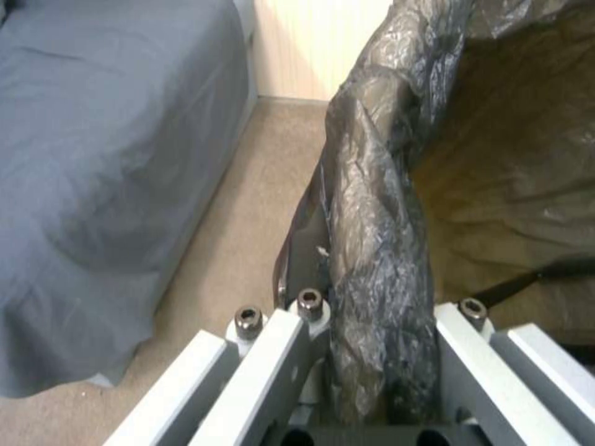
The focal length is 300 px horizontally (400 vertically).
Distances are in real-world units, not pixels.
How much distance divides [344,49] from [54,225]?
75.9 cm

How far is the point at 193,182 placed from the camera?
0.60 metres

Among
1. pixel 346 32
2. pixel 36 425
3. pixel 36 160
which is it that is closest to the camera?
pixel 36 160

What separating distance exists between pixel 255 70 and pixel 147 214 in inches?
23.93

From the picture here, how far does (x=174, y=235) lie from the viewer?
555mm

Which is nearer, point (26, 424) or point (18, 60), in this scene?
point (26, 424)

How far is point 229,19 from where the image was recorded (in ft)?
2.32

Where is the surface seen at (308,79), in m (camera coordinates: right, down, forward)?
(0.031, -0.343, 0.944)

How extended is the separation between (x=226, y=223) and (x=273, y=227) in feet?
0.38

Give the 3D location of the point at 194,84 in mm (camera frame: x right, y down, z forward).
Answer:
(-198, -205, 581)

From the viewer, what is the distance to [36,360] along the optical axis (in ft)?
1.20

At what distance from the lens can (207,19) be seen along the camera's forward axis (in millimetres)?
660

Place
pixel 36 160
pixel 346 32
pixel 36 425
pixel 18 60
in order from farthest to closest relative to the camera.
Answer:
pixel 346 32, pixel 18 60, pixel 36 425, pixel 36 160

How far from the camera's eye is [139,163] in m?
0.46

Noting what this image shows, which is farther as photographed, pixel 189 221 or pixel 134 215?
pixel 189 221

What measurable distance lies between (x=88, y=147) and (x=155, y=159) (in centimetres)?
9.3

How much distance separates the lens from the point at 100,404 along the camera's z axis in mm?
529

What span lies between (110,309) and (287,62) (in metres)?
0.73

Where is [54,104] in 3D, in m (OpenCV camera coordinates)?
(-0.399, -0.151, 0.495)

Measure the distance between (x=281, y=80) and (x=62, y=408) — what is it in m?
0.81

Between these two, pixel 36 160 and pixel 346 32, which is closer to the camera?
pixel 36 160

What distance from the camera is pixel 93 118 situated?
466mm

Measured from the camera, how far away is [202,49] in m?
0.61
